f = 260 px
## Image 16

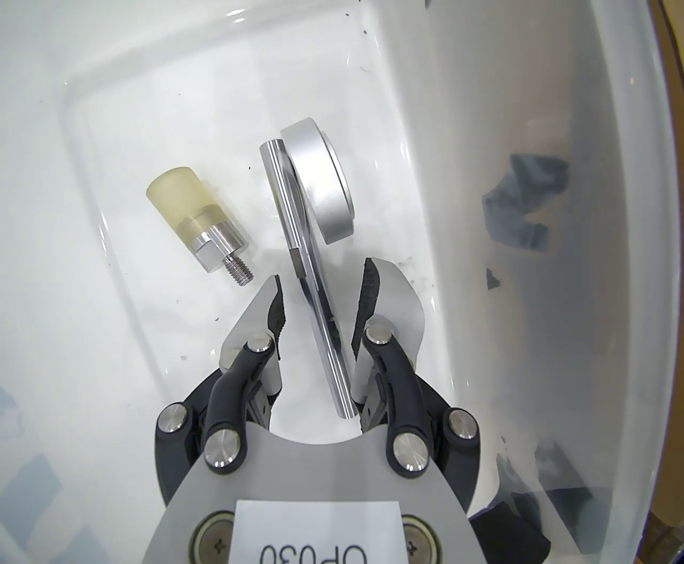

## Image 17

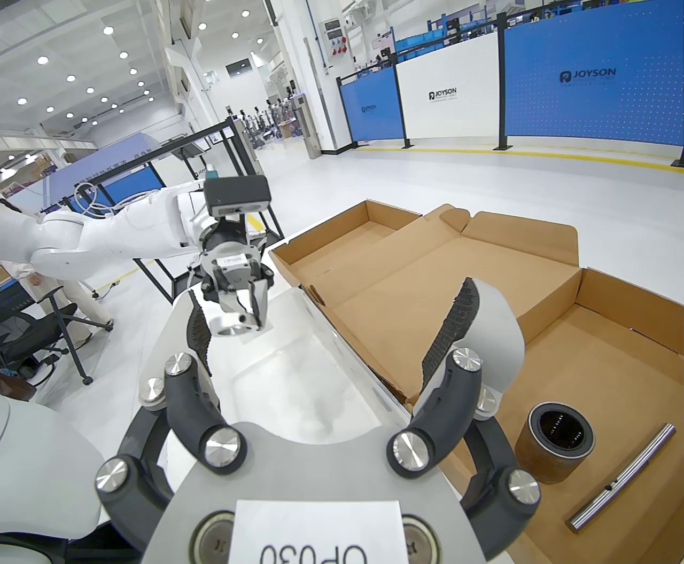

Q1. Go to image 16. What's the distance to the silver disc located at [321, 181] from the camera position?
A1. The silver disc located at [321, 181] sits about 0.09 m away.

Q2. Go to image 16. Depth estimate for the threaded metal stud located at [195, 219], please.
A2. 0.12 m.

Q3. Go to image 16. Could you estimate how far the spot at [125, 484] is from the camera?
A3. 0.17 m from the camera.

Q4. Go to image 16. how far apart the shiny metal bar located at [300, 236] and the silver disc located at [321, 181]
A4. The distance is about 0.03 m.

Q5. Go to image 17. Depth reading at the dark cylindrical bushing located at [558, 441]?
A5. It's 0.22 m away.

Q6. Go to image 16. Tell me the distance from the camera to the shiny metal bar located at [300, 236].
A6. 0.12 m.

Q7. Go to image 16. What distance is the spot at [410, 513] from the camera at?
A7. Approximately 0.05 m.

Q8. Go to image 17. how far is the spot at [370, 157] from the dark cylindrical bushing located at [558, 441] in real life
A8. Around 4.17 m.

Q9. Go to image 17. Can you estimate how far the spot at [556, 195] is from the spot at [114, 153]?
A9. Approximately 4.48 m.

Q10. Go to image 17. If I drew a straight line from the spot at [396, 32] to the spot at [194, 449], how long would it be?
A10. That's roughly 6.23 m.

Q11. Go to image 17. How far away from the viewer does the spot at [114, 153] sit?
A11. I'd estimate 3.04 m.

